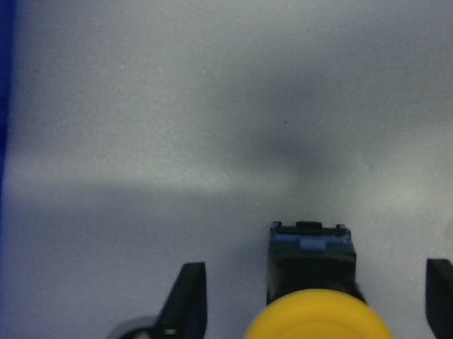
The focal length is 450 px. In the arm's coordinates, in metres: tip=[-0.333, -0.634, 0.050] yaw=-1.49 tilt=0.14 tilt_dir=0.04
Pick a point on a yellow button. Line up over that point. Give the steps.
Yellow button: pixel (312, 319)
Spot straight below the gripper: (314, 278)
Error right in the image ≈ -0.003 m
Error up in the image ≈ -0.001 m
Image right, in the arm's axes = (cos(yaw), sin(yaw)) = (cos(-1.49), sin(-1.49)) = (0.081, -0.997)
Image up, in the arm's axes = (-sin(yaw), cos(yaw)) = (0.997, 0.081)
Move = error right · image right + error up · image up = -0.003 · (0.081, -0.997) + (-0.001) · (0.997, 0.081) = (-0.001, 0.003) m
Goal = tip + move = (-0.333, -0.634) + (-0.001, 0.003) = (-0.334, -0.631) m
Distance to move = √((-0.001)² + 0.003²) = 0.003 m
Lined up before moving (within 0.02 m)? 0.003 < 0.02, so yes
